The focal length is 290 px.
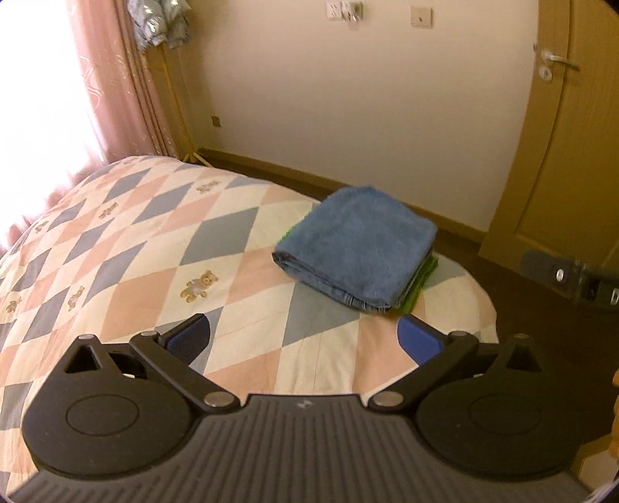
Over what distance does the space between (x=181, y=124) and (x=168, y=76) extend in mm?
359

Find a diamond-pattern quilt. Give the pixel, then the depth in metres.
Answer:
(127,251), 0.565 metres

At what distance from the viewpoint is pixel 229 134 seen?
5.941 ft

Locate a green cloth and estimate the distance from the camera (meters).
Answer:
(419, 280), 0.469 meters

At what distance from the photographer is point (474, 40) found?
2.414ft

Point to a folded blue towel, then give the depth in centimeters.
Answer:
[359, 243], 49.0 centimeters

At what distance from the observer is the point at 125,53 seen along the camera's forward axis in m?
1.14

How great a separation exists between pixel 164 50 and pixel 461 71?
5.481 ft

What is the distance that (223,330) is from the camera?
17.86 inches

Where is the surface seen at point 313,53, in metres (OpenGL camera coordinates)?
(0.028, 0.908, -1.146)

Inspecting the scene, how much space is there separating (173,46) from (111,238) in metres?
1.30

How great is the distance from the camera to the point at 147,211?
0.70m

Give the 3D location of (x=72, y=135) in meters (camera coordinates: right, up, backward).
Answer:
(-1.351, 0.637, -1.149)

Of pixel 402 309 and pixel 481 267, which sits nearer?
pixel 402 309

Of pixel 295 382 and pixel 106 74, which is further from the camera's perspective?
pixel 106 74

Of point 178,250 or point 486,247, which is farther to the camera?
point 486,247

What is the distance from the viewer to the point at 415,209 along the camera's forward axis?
1428 mm

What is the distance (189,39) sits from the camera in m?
1.25

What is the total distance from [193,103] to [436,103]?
5.289ft

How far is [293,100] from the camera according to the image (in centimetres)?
139.5
